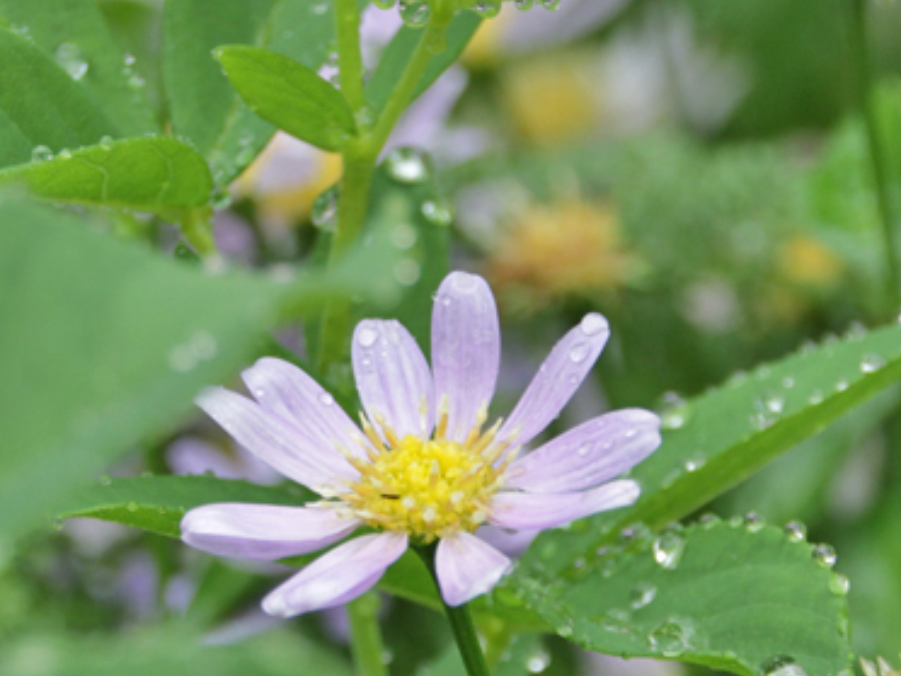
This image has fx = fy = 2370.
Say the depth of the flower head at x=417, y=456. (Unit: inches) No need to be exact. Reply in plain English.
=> The flower head at x=417, y=456 sits about 6 inches away.
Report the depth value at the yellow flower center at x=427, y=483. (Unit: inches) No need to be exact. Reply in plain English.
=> That's 6 inches.
